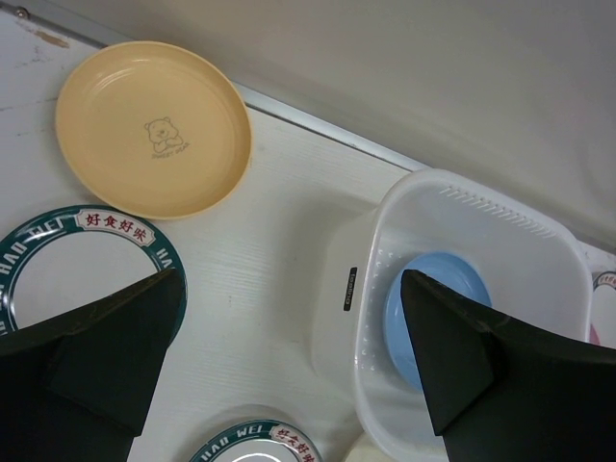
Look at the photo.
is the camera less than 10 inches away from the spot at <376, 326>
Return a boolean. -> false
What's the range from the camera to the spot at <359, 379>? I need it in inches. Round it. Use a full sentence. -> The spot at <359, 379> is at a depth of 13 inches.
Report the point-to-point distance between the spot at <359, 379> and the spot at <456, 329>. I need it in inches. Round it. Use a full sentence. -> The estimated distance from the spot at <456, 329> to the spot at <359, 379> is 10 inches.
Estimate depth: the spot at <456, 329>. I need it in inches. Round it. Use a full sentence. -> Relative to the camera, the spot at <456, 329> sits at a depth of 4 inches.
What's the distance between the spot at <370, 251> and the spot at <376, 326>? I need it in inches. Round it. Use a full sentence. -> The estimated distance from the spot at <376, 326> to the spot at <370, 251> is 8 inches.
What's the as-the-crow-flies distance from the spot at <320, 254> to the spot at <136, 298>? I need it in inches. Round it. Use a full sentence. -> Going straight from the spot at <320, 254> to the spot at <136, 298> covers 15 inches.
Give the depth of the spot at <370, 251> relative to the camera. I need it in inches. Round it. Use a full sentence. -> The scene depth at the spot at <370, 251> is 14 inches.
